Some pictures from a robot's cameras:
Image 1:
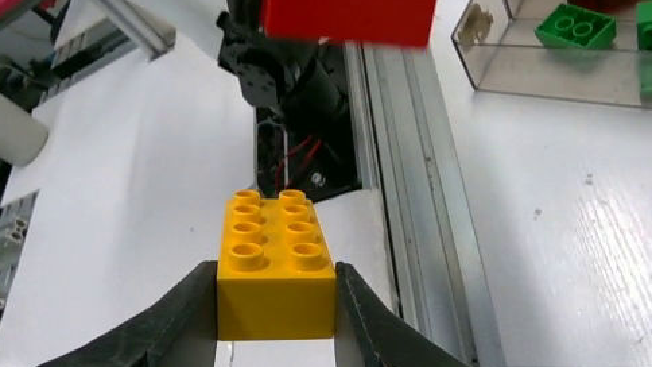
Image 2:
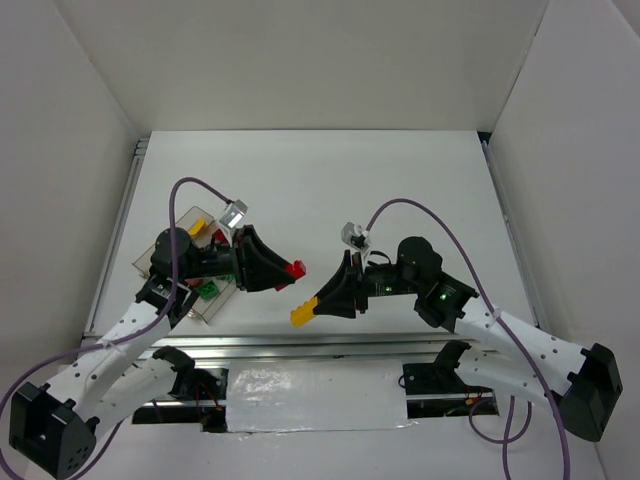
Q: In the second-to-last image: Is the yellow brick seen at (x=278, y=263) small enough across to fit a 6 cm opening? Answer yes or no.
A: Yes.
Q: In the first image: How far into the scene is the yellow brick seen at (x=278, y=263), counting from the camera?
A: About 14.1 cm.
